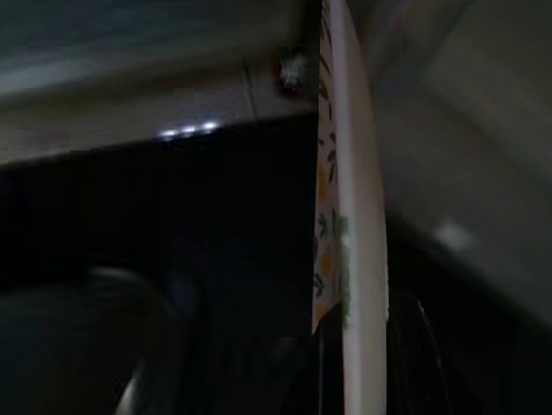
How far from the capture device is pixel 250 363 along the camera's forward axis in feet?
2.13

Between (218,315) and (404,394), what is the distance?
606 millimetres

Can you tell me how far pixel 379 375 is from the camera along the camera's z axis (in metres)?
0.07

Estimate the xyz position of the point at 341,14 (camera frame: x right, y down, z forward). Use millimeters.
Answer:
(14, -40, 109)

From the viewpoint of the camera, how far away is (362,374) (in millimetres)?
70

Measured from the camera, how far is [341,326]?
3.02 inches

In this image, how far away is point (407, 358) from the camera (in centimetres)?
7.4

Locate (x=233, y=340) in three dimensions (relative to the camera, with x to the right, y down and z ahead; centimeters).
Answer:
(-5.1, 16.6, 65.4)

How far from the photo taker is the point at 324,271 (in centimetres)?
12.5

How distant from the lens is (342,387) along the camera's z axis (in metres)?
0.07

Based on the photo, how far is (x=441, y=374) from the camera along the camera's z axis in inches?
2.86

